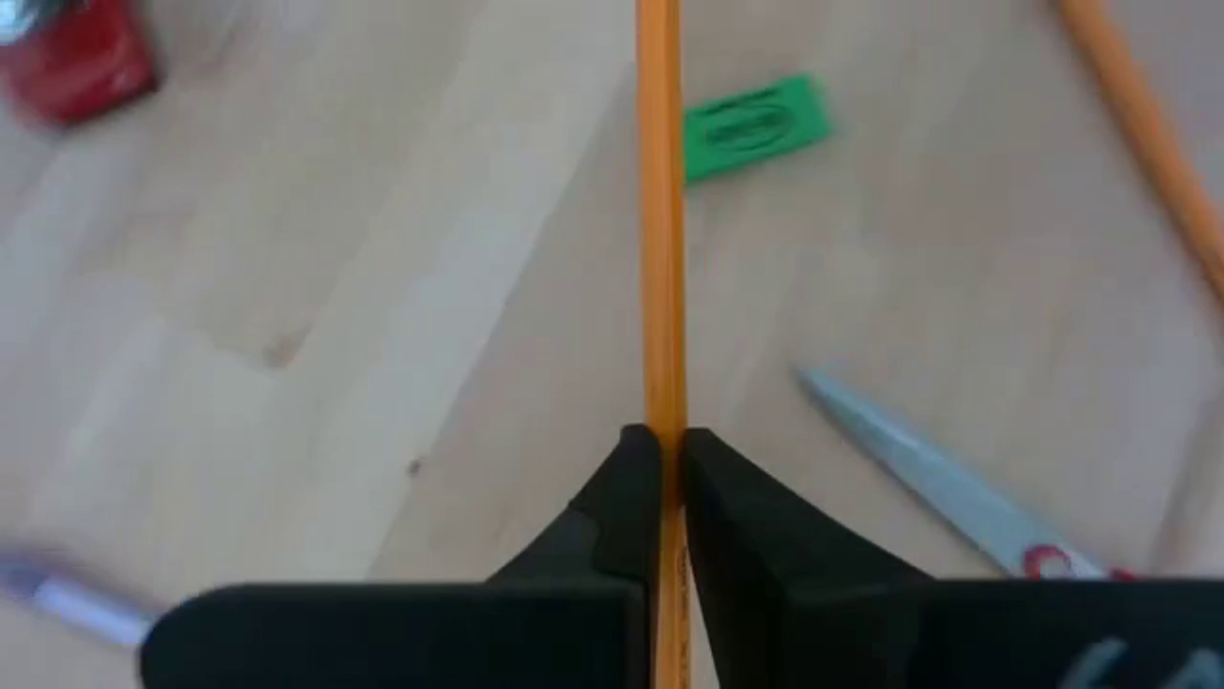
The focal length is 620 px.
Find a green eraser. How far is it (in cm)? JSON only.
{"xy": [746, 127], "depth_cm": 17.2}
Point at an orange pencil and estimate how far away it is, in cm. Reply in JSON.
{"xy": [1129, 92], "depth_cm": 17.5}
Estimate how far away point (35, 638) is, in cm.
16.5
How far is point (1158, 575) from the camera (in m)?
0.167
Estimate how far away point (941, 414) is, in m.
0.168
